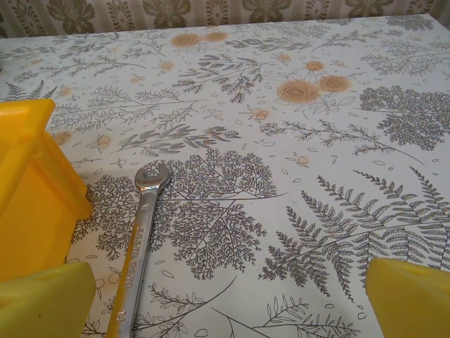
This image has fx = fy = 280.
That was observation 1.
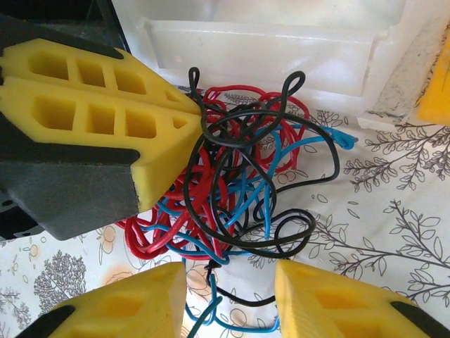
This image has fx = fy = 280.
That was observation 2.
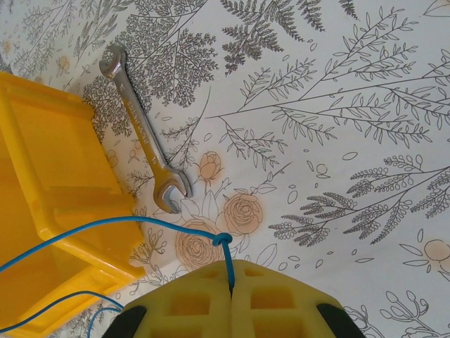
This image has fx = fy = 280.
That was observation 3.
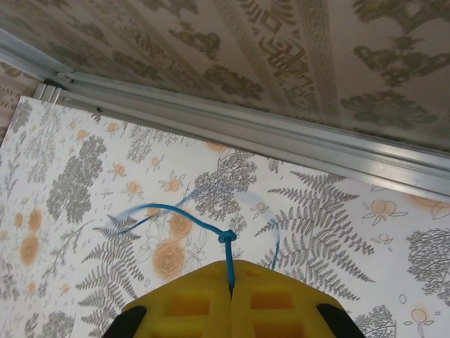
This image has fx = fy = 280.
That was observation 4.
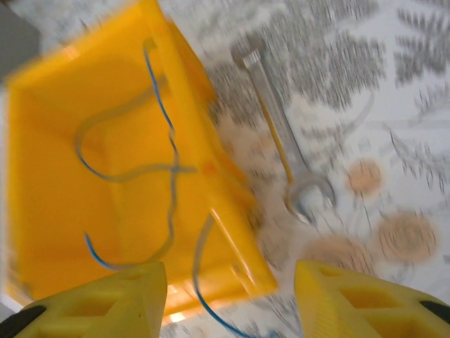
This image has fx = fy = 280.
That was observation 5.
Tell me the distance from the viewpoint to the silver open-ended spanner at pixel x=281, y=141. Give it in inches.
It's roughly 7.3 in from the lens.

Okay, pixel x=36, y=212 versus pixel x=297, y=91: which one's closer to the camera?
Pixel x=36, y=212 is nearer.

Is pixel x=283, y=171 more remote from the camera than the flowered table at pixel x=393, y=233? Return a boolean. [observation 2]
True

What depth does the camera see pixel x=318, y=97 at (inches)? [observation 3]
Maybe 6.3 in.

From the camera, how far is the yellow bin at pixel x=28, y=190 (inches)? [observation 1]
The yellow bin at pixel x=28, y=190 sits about 5.2 in away.

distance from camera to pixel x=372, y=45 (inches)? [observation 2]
3.2 in or so.

